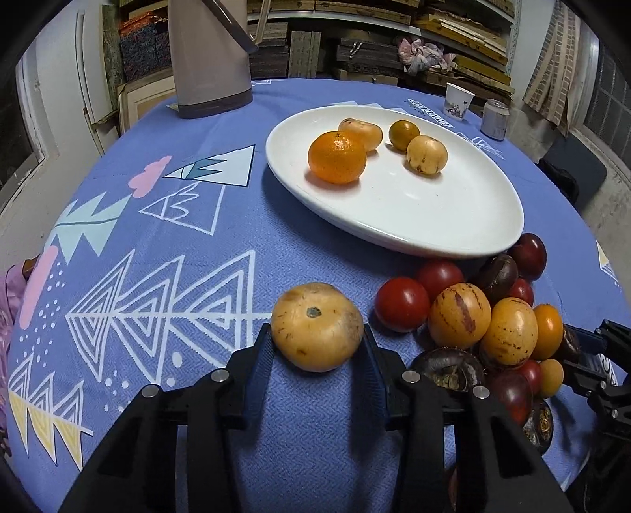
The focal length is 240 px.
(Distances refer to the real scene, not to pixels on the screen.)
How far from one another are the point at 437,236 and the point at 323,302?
0.390 ft

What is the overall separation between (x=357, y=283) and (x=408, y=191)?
0.112m

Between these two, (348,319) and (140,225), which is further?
(140,225)

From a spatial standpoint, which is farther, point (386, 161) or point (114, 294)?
point (386, 161)

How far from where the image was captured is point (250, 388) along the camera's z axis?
74 mm

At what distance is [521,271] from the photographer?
0.147 m

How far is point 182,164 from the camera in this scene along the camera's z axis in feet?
0.769

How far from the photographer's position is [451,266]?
12.9cm

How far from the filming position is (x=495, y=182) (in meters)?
0.206

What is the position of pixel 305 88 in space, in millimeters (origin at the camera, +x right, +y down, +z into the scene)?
(-24, -408, 439)

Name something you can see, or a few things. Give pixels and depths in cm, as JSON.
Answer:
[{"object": "tan round fruit", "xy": [316, 326], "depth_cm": 10.0}, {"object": "blue tablecloth", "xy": [197, 130], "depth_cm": 29.9}, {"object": "blue-clothed worktop", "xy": [237, 253], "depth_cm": 16.1}]

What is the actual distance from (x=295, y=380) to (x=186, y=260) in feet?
0.363

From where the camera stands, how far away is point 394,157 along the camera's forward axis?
23.9cm

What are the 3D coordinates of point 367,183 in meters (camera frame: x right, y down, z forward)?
(0.046, -0.077, 0.205)

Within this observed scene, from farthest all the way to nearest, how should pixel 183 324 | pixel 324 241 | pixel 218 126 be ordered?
pixel 218 126
pixel 324 241
pixel 183 324

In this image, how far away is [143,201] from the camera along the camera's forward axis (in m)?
0.195

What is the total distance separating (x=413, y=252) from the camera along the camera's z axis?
13.5 centimetres

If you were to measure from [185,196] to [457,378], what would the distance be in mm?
248
